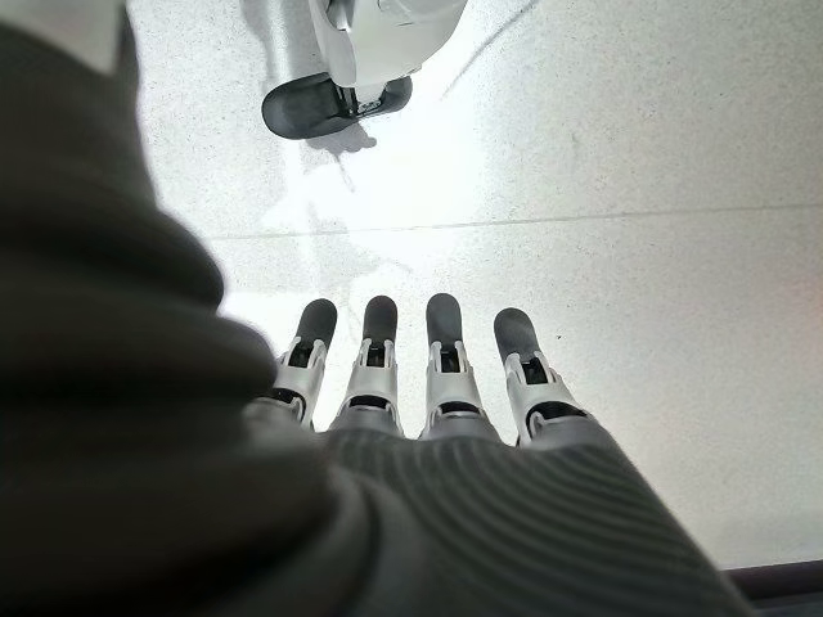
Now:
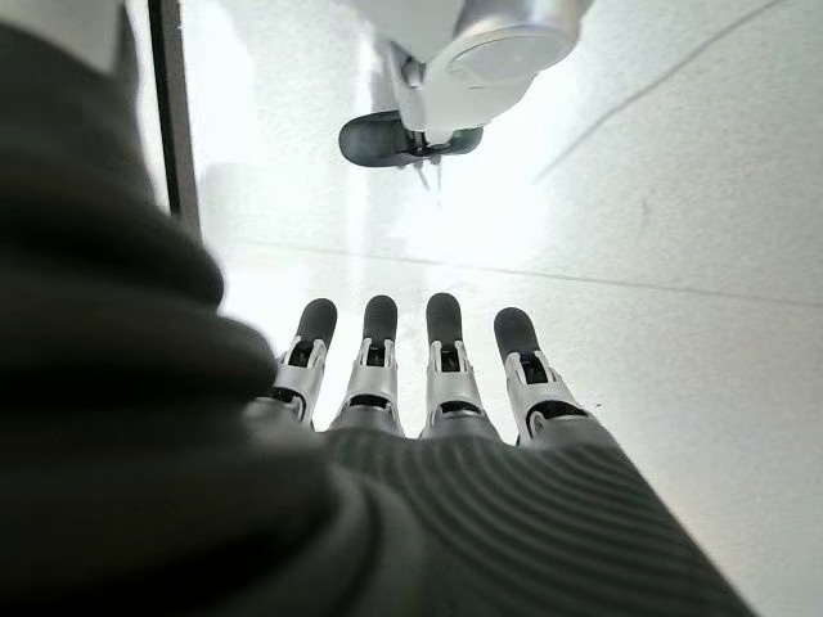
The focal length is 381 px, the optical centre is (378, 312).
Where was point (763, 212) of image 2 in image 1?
[679, 129]
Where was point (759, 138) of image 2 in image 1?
[668, 58]
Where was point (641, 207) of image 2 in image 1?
[571, 141]
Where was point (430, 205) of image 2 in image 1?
[370, 169]
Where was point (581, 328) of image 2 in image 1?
[534, 268]
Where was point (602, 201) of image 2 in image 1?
[535, 140]
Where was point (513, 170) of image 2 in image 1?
[447, 121]
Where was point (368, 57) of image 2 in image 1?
[277, 17]
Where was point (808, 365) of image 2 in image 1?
[735, 265]
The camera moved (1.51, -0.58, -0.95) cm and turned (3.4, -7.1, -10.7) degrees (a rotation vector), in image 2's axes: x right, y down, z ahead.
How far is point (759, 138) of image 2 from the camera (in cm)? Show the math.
In image 1: (668, 58)
Lens distortion: too large to triangulate
Depth by eye ~ 44.4 cm
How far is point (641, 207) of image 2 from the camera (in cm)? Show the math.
In image 1: (571, 141)
Lens distortion: small
Without the rotation = (571, 141) rotated by (-3.4, 7.1, 10.7) degrees = (658, 200)
Parallax in x = 658 - 641 = 17 px
Pixels from centre = 658 - 378 = 280 px
Depth = (focal length * move right - pixels from centre * move ahead) / parallax = (381 * 1.51 - 280 * (-0.95)) / 17 = (575.31 - (-266)) / 17 = 841.31 / 17 = 49.5 cm
